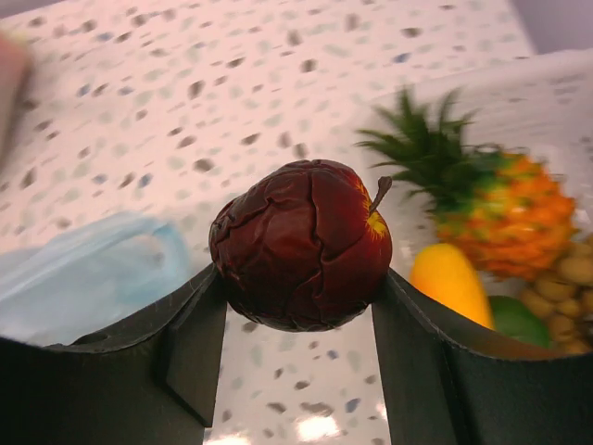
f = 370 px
> How much more distant than pixel 153,366 is pixel 323,247, in cm?
~4.4 centimetres
> Camera distance of pixel 107,217, in cm?
~41.1 centimetres
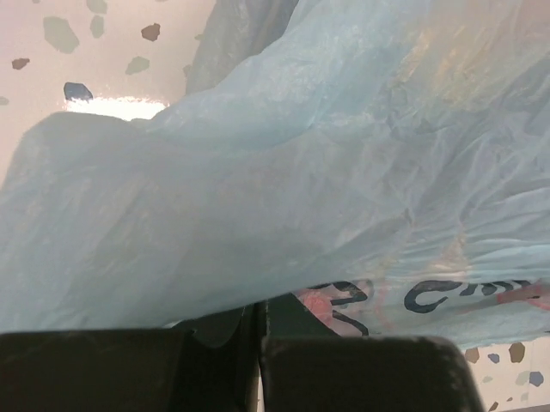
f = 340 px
> Camera distance of pixel 228,308, in cm?
~8.8 centimetres
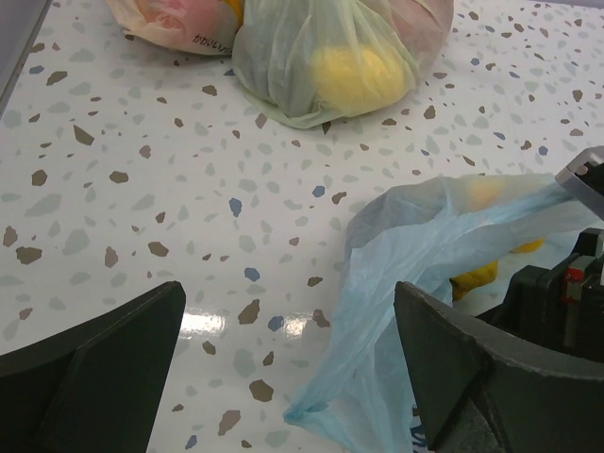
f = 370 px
> Camera distance of pixel 131,428, in cm?
~10.3 centimetres
